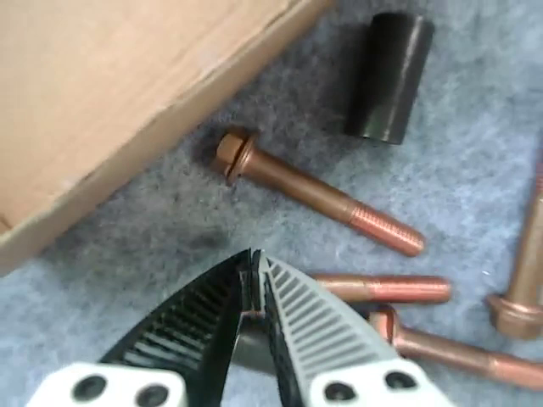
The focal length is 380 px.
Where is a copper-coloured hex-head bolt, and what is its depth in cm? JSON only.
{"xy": [238, 157], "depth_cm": 11.1}
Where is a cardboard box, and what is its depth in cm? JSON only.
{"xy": [104, 80], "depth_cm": 11.8}
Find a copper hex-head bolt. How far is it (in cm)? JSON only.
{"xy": [517, 311], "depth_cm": 11.6}
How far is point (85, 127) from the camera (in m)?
0.12
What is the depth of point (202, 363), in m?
0.08
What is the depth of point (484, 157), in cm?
11.5
